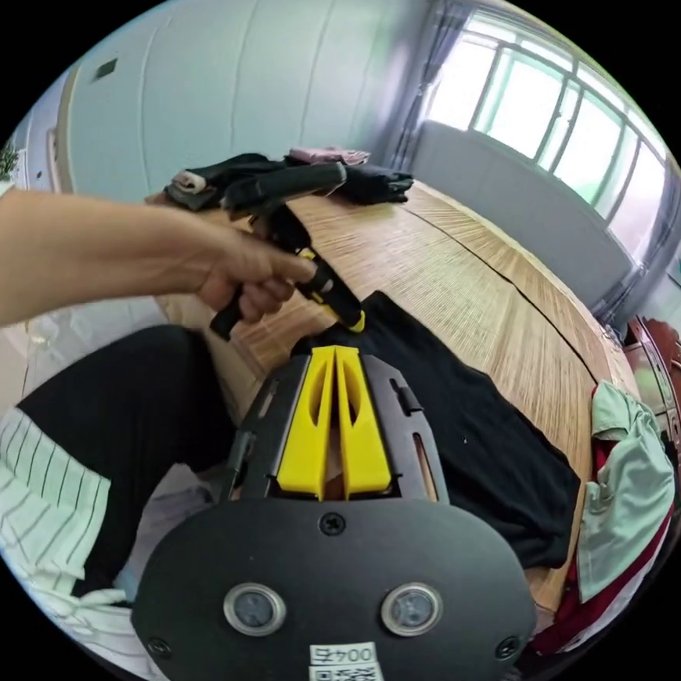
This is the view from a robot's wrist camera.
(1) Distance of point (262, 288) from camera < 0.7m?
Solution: yes
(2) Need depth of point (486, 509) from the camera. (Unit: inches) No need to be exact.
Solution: around 9in
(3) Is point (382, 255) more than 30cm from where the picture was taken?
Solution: yes
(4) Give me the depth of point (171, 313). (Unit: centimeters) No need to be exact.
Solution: around 51cm
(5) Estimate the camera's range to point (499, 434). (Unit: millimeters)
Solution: around 321mm
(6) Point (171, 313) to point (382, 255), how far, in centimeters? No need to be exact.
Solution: around 65cm
